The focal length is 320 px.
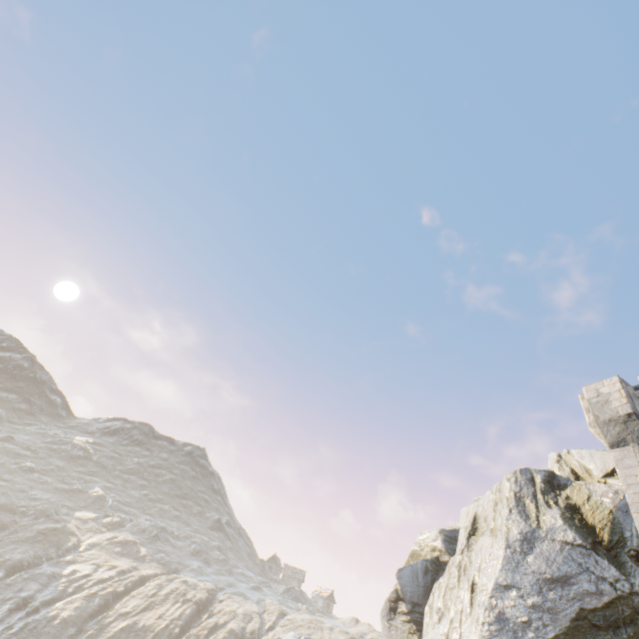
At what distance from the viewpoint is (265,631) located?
4362 cm

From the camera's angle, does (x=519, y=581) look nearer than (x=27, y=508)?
Yes

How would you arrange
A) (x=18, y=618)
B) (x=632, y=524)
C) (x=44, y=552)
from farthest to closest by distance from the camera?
1. (x=44, y=552)
2. (x=18, y=618)
3. (x=632, y=524)

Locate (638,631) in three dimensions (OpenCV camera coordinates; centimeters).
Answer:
(1127, 1102, 1129)

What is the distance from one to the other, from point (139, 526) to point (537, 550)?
71.1 m

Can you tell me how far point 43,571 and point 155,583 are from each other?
13391 mm

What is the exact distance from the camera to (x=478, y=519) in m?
19.6

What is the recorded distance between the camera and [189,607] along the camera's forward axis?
135 ft

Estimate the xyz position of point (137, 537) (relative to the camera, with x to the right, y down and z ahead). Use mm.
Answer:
(-32757, 39219, 57438)

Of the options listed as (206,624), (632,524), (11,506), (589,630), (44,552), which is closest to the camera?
(589,630)

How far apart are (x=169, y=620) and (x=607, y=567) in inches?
1828

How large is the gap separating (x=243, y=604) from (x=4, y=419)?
7575 cm

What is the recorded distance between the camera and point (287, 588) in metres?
69.1

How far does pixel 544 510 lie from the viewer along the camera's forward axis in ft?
50.0

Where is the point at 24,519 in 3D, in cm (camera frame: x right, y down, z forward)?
(-4277, 2902, 4631)

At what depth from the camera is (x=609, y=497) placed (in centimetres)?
1419

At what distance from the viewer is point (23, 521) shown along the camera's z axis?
45844 mm

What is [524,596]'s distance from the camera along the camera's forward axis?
13094 millimetres

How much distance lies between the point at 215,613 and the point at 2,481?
41.4m

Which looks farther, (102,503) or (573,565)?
(102,503)

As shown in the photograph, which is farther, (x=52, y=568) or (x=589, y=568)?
(x=52, y=568)

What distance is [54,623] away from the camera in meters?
32.0

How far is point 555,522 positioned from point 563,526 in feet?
0.99
